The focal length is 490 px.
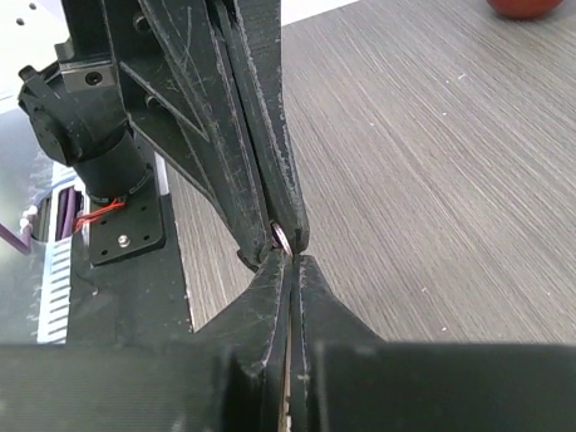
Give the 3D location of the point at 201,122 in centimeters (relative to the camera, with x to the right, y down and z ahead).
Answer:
(-2.5, -2.7, 14.1)

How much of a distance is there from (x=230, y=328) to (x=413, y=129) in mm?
428

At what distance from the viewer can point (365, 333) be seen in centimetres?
8.6

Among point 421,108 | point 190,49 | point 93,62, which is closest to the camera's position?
point 190,49

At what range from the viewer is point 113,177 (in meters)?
0.465

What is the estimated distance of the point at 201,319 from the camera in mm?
387

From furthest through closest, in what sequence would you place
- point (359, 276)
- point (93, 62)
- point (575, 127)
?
point (575, 127)
point (359, 276)
point (93, 62)

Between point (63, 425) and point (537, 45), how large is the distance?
611mm

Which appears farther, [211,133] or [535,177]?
[535,177]

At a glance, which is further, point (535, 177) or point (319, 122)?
point (319, 122)

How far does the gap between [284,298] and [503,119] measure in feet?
1.401

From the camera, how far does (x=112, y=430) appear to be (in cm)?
3.1

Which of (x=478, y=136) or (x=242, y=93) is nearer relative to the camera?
(x=242, y=93)

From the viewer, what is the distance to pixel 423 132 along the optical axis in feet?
1.558

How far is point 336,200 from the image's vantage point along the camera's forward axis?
0.441 m

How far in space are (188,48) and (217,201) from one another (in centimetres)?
4.9

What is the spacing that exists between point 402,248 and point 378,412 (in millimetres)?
369

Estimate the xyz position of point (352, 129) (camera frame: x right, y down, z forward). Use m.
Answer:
(0.066, -0.088, 0.501)

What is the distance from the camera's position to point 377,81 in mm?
549

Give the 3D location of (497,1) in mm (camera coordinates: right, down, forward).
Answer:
(243, -248, 555)

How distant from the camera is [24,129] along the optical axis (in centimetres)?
63.9

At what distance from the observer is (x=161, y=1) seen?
12.4 centimetres

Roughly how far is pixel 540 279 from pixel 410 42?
0.353 metres
